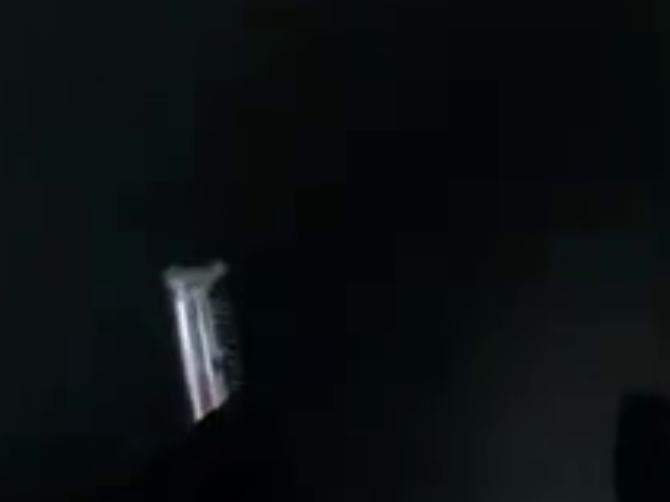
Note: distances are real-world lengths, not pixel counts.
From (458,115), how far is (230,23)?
0.036 m

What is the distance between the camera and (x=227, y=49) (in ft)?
0.499

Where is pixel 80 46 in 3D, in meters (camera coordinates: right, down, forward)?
(-0.038, -0.031, 0.156)

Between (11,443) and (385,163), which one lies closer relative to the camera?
(385,163)

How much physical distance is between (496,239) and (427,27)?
3.2 cm

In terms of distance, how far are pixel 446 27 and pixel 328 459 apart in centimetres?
7.0

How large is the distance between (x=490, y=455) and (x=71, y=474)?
0.072 m

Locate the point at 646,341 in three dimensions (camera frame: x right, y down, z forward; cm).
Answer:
(4.6, 1.3, 15.0)

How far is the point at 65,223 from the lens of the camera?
0.165m

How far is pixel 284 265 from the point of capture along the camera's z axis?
6.26 inches

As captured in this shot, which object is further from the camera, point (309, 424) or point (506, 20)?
point (309, 424)

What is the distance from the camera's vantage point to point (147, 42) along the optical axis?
0.154 m

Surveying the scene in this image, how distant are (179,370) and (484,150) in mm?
60

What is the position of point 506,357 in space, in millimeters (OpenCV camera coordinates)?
(26, 16, 155)

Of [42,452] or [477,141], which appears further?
[42,452]

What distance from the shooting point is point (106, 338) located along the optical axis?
16.8 cm

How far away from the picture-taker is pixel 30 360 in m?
0.173

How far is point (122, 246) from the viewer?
0.537 ft

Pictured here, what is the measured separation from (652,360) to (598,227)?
0.022 metres

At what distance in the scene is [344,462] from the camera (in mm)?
166

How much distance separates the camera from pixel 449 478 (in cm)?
16.3
